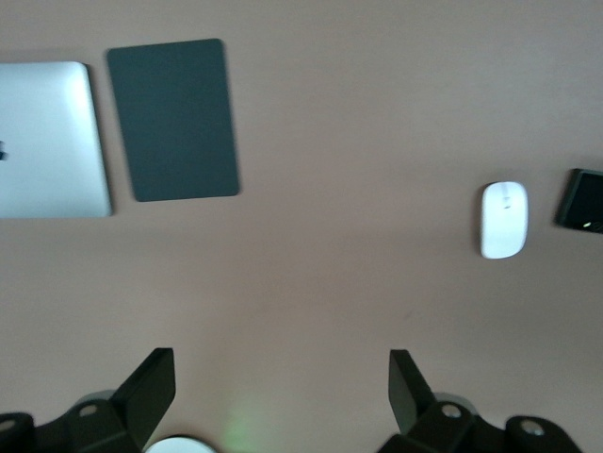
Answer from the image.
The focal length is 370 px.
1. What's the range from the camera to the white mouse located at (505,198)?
49.7 cm or so.
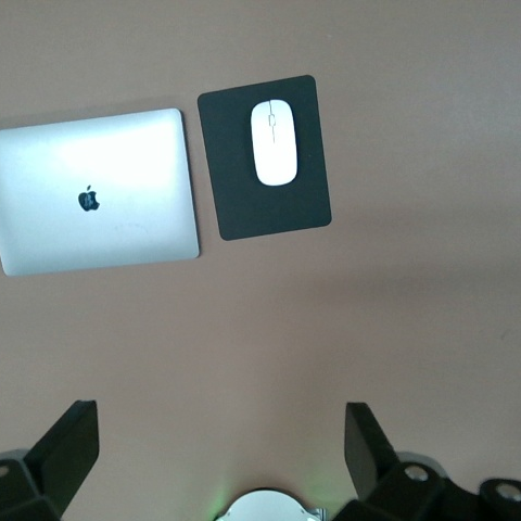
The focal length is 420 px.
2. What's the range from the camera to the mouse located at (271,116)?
56.3 cm or so.
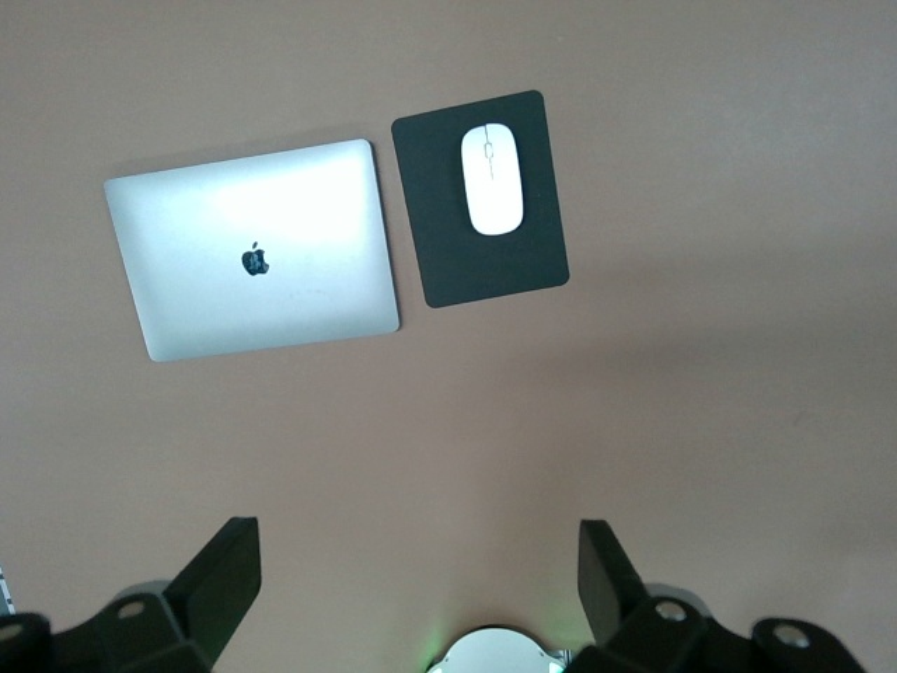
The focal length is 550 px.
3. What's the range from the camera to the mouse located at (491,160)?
56.3 cm or so.
